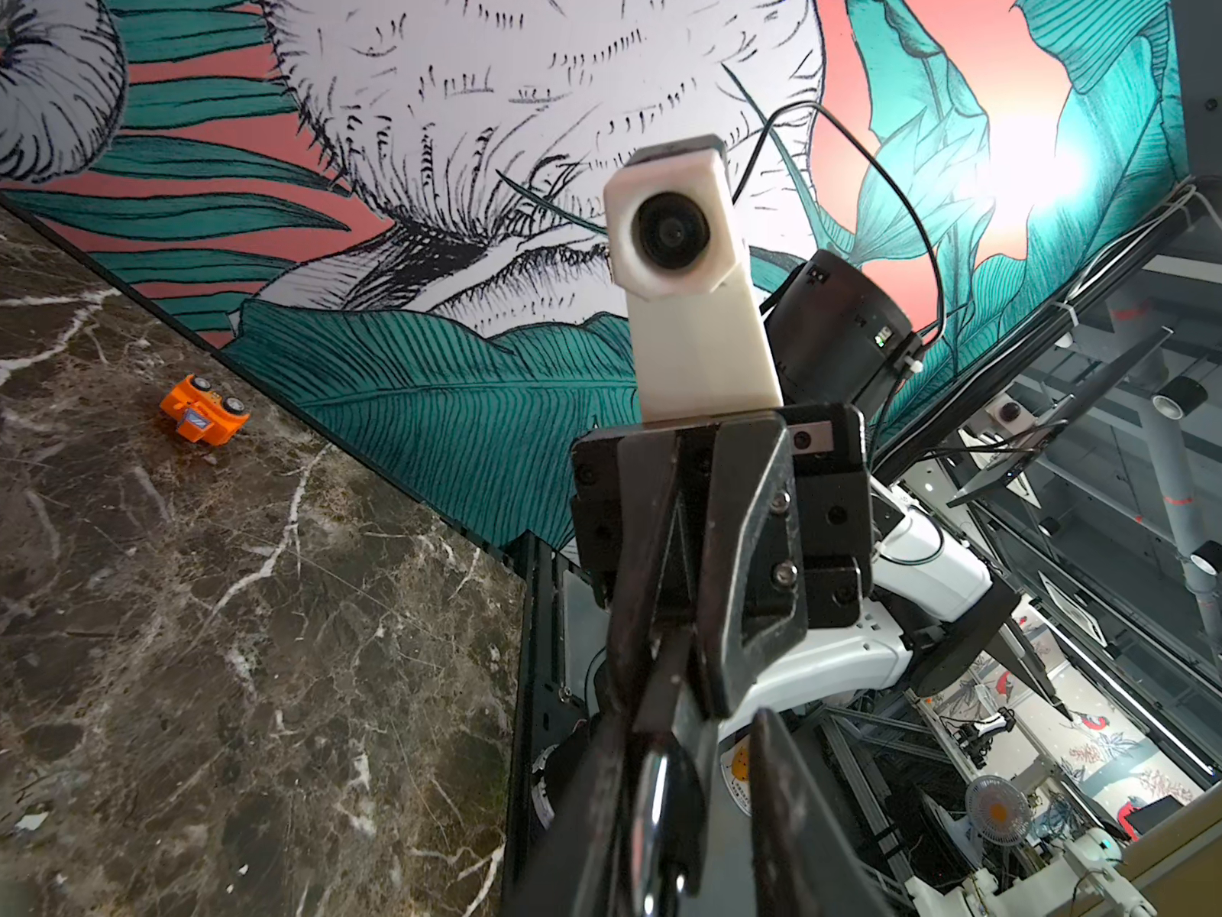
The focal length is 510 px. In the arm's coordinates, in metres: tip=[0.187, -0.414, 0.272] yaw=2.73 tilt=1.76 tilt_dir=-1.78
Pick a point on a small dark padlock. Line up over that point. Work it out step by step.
Small dark padlock: at (687, 793)
Where the gripper would land: (680, 739)
Error right in the image ≈ 0.000 m
Error up in the image ≈ -0.011 m
Image right, in the arm's axes = (cos(yaw), sin(yaw)) = (cos(2.73), sin(2.73)) = (-0.916, 0.400)
Image up, in the arm's axes = (-sin(yaw), cos(yaw)) = (-0.400, -0.916)
Move = error right × image right + error up × image up = 0.000 × (-0.916, 0.400) + (-0.011) × (-0.400, -0.916) = (0.004, 0.010) m
Target = tip + move = (0.187, -0.414) + (0.004, 0.010) = (0.191, -0.404) m
Distance to move = √(0.004² + 0.010²) = 0.011 m
Lined up to begin with (within 0.02 m)? 0.011 < 0.02, so yes
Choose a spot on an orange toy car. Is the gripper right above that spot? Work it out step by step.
Orange toy car: at (205, 409)
Where the gripper would land: (680, 739)
Error right in the image ≈ -0.243 m
Error up in the image ≈ 0.278 m
Image right, in the arm's axes = (cos(yaw), sin(yaw)) = (cos(2.73), sin(2.73)) = (-0.916, 0.400)
Image up, in the arm's axes = (-sin(yaw), cos(yaw)) = (-0.400, -0.916)
Move = error right × image right + error up × image up = -0.243 × (-0.916, 0.400) + 0.278 × (-0.400, -0.916) = (0.111, -0.352) m
Target = tip + move = (0.187, -0.414) + (0.111, -0.352) = (0.298, -0.766) m
Distance to move = √(0.111² + (-0.352)²) = 0.369 m
Lined up (within 0.02 m)? 0.369 ≥ 0.02, so no
